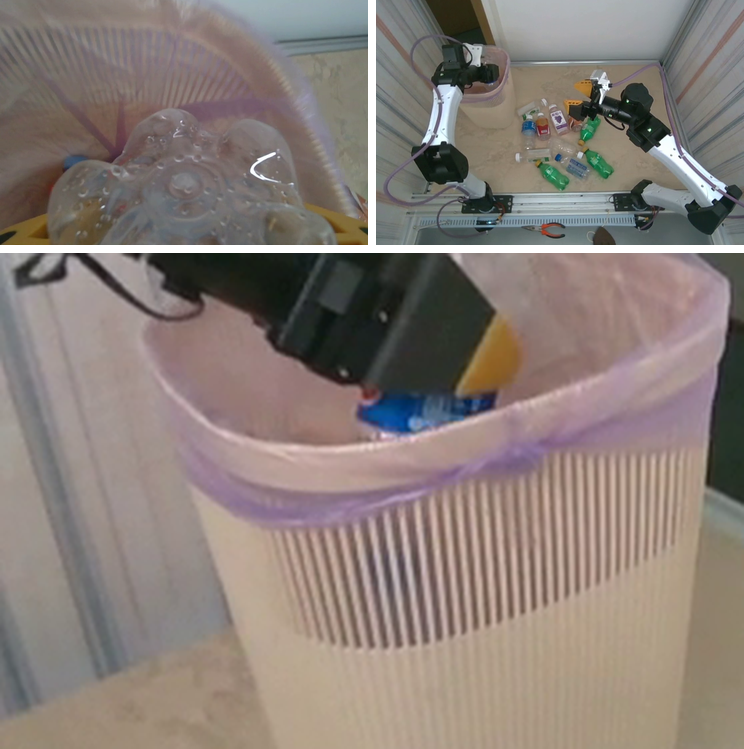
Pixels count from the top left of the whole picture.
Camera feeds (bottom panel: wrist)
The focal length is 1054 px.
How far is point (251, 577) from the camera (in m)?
0.475
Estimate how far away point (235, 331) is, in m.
0.541
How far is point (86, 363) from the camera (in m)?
0.758
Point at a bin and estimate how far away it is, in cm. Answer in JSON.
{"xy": [454, 657], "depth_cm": 45.1}
